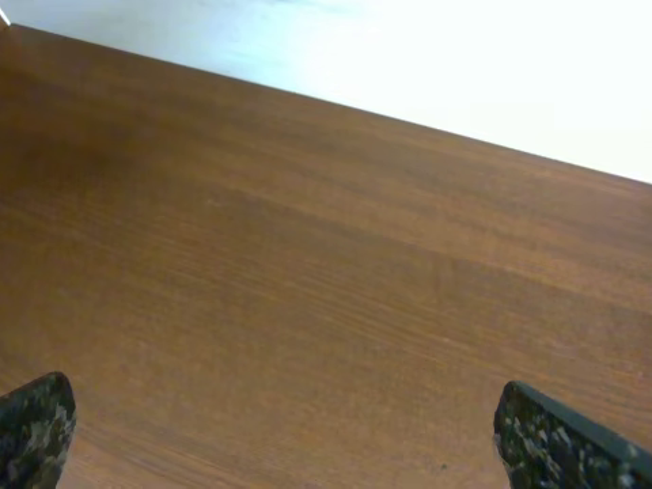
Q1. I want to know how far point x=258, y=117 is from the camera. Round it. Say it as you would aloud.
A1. Fifty-one centimetres.

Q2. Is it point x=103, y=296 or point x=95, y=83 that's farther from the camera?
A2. Point x=95, y=83.

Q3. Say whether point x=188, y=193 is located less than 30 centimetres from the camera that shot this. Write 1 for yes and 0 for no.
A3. 0

